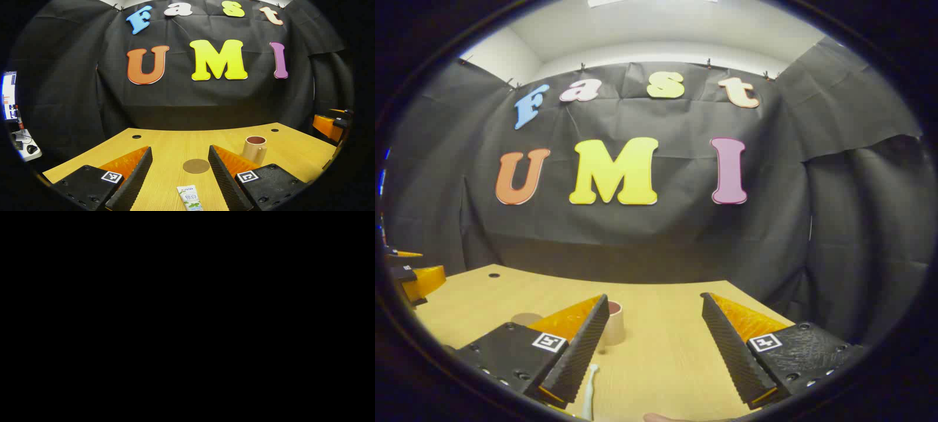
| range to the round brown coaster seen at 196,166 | 36.0 cm |
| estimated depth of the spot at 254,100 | 70.0 cm |
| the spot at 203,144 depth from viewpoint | 52.5 cm |
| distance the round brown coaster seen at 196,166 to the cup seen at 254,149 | 20.4 cm |
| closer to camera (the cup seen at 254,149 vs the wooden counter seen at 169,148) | the cup |
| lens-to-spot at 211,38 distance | 66.2 cm |
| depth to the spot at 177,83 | 70.6 cm |
